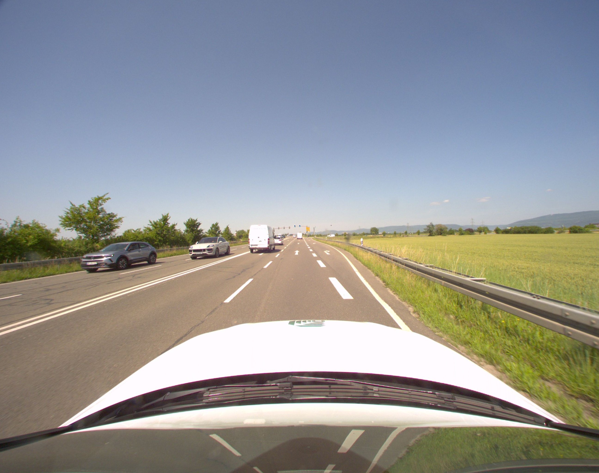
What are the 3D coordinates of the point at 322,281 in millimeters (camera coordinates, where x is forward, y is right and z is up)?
(7494, 615, -1517)

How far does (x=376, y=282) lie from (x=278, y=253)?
1288cm

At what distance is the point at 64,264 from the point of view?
12695 millimetres

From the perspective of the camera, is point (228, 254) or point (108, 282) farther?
point (228, 254)

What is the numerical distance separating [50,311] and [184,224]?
3996cm

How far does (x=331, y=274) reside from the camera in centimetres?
866

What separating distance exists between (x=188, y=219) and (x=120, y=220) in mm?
19536

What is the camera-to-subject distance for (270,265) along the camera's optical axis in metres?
11.6

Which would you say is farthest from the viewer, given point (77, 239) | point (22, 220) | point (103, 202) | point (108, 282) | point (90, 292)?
point (103, 202)

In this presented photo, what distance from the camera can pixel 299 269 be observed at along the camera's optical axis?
1049 cm

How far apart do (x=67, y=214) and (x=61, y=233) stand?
5728 millimetres

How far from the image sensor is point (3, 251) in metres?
12.9

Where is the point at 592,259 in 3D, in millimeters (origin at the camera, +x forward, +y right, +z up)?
(16371, 21075, -1764)

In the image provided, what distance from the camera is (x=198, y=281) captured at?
25.6 ft

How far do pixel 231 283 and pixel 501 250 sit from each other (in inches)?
1256

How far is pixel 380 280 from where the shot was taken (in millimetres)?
7541

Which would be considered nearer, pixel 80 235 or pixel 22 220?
pixel 22 220

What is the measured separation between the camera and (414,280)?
5757 mm

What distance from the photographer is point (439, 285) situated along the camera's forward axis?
17.3 feet

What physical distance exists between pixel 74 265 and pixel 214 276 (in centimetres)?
1074

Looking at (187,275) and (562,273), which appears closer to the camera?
(187,275)

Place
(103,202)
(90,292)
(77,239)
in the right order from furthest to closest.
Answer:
(103,202) > (77,239) > (90,292)

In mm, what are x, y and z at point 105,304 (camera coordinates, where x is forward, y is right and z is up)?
(5167, -4564, -1581)
